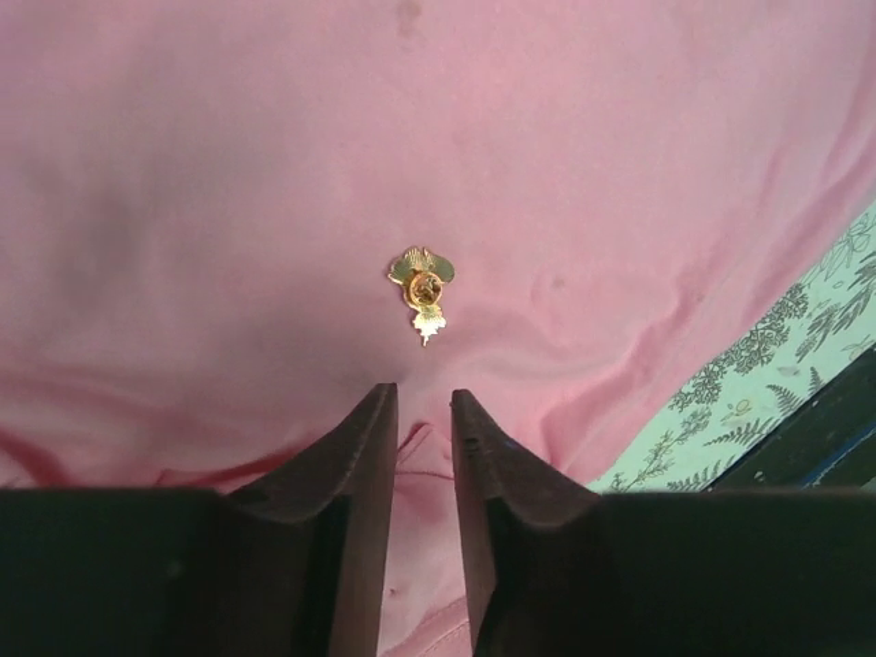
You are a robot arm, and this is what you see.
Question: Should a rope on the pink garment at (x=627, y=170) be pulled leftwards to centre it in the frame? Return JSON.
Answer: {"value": "yes"}

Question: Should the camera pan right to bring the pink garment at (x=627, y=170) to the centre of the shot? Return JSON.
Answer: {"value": "yes"}

